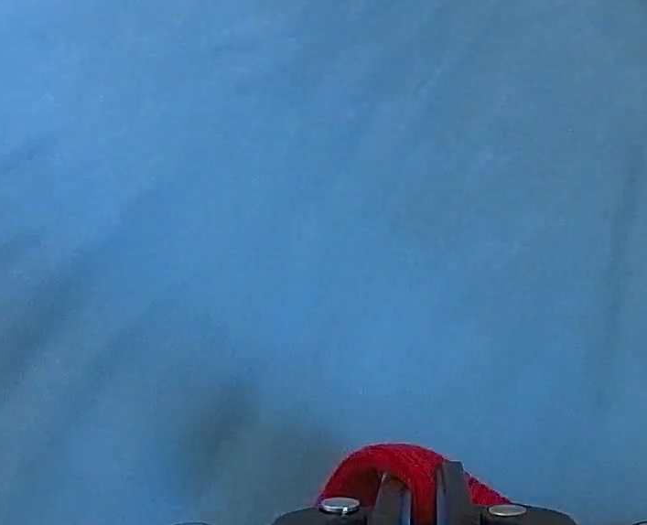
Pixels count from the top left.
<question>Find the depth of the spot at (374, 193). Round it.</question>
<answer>Looks like 33cm.</answer>
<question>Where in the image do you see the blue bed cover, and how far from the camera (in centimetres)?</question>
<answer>(436, 196), 33cm</answer>
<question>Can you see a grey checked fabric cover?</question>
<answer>Nope.</answer>
